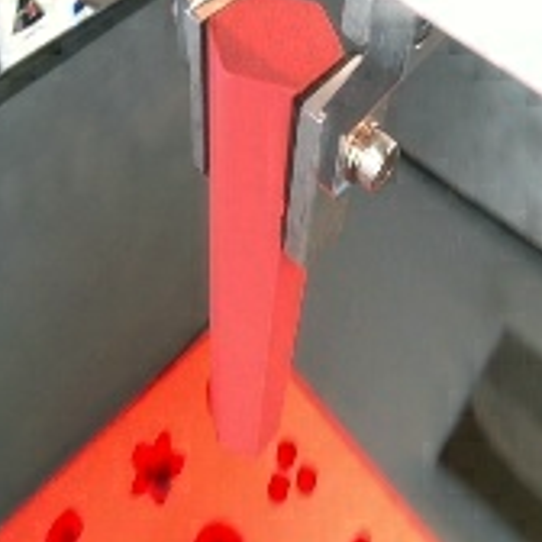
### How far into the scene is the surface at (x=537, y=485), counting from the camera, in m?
0.359m

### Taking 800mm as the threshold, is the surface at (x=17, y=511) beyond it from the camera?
No

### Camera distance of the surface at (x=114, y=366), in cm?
40.8cm

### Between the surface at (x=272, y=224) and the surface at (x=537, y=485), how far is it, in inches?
11.8in

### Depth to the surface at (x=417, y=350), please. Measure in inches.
18.7in

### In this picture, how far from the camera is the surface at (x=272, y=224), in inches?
6.1in

